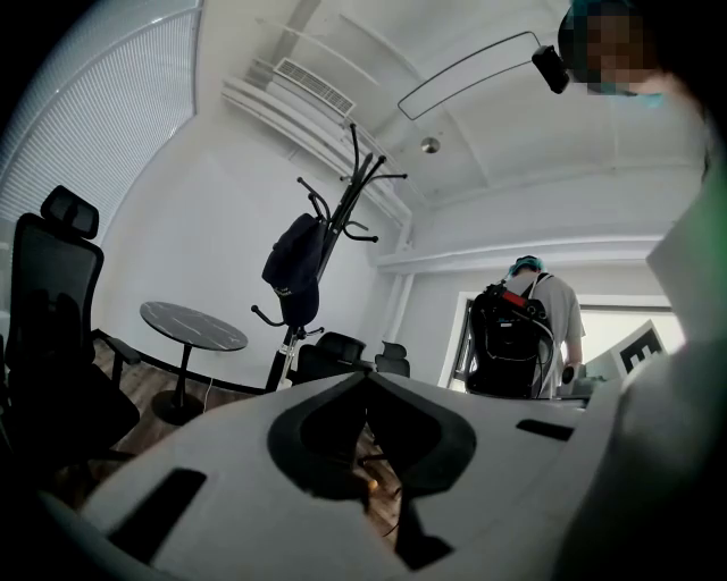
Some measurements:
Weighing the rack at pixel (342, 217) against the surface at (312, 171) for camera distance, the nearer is the rack at pixel (342, 217).
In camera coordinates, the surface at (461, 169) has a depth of 1.79 meters.
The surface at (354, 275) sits 2.29 meters from the camera.
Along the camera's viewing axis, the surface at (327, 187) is 2.04 meters out.
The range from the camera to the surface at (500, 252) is 1.22 meters.
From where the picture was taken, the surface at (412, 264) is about 2.05 meters away.
